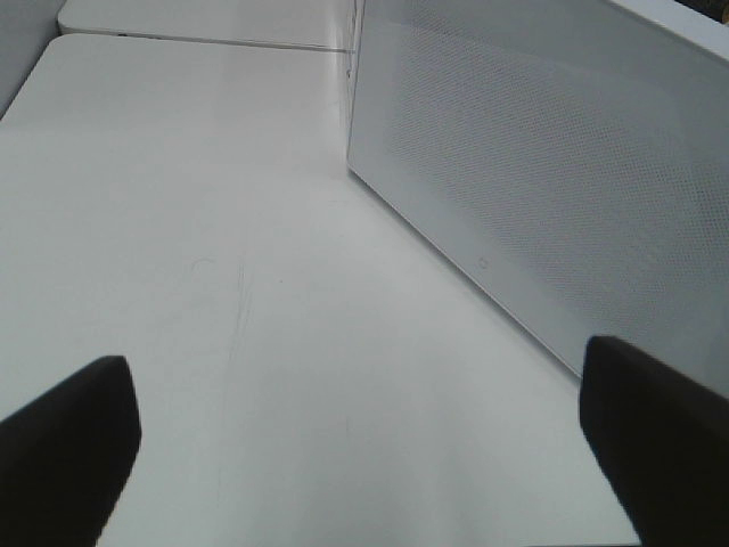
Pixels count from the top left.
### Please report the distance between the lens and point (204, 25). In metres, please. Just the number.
0.717

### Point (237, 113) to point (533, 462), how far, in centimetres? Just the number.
44.3

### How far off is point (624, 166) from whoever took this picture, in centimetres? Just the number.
31.6

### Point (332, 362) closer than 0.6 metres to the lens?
yep

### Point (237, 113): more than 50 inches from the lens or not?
nope

